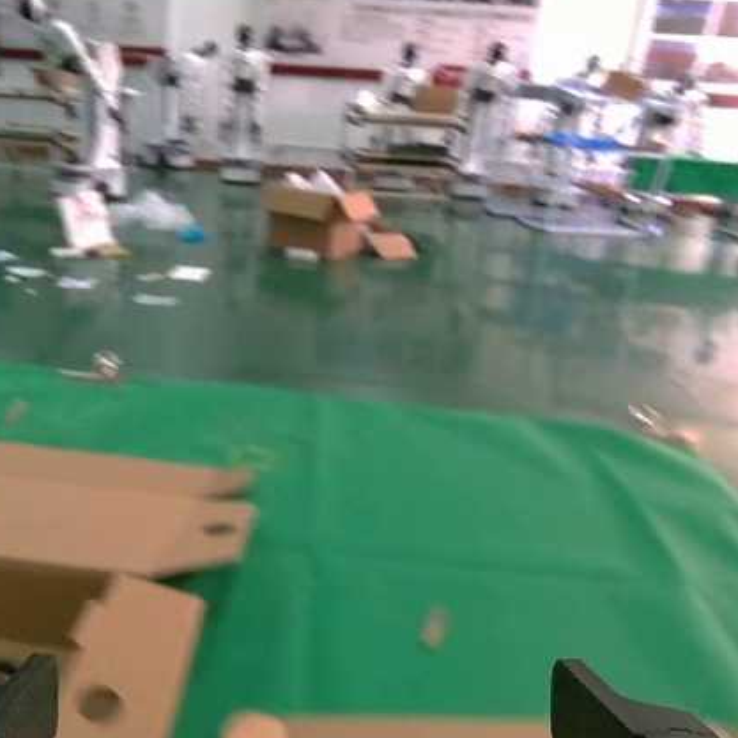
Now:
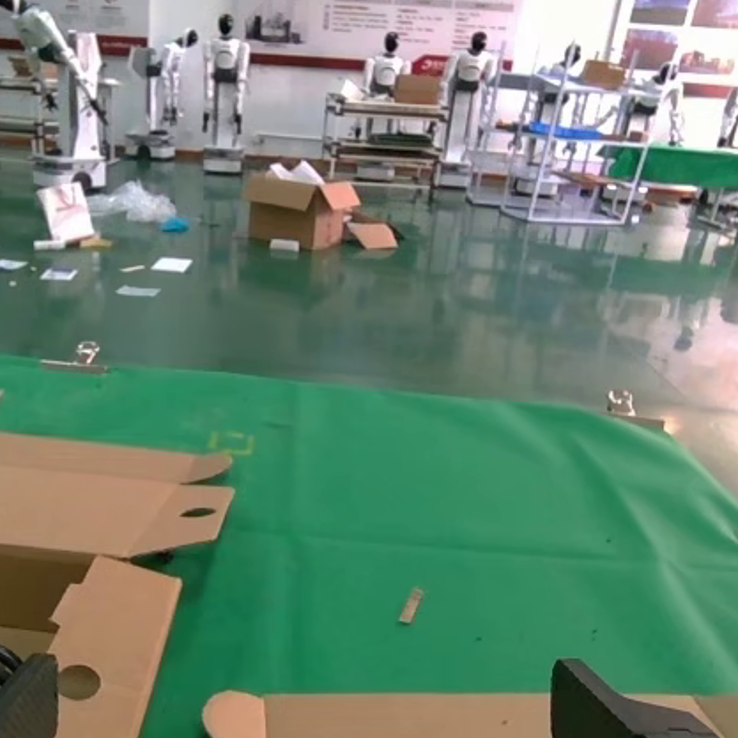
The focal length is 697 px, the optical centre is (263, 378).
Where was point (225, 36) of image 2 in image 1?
[244, 46]
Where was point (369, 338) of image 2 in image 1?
[385, 349]
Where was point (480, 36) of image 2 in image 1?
[499, 46]
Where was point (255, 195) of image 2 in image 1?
[273, 205]
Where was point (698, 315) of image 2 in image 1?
[720, 329]
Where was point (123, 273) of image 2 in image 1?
[140, 281]
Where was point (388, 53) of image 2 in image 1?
[406, 64]
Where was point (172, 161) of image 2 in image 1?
[191, 171]
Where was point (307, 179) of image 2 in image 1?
[324, 189]
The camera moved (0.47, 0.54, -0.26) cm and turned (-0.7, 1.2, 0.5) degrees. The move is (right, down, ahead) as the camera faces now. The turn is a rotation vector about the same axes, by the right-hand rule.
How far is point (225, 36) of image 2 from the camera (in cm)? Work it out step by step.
Same point in image 1: (244, 46)
Lens distortion: small
Corrected for the turn = (244, 46) rotated by (0.7, -1.2, -0.5) degrees = (226, 35)
Parallax in x = 226 - 225 = 1 px, too small to triangulate
Depth ≈ 550.1 cm
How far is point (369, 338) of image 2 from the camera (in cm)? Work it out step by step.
Same point in image 1: (385, 349)
Lens distortion: small
Corrected for the turn = (385, 349) rotated by (0.7, -1.2, -0.5) degrees = (370, 340)
Parallax in y = 340 - 338 = 2 px, too small to triangulate
Depth ≈ 295.9 cm
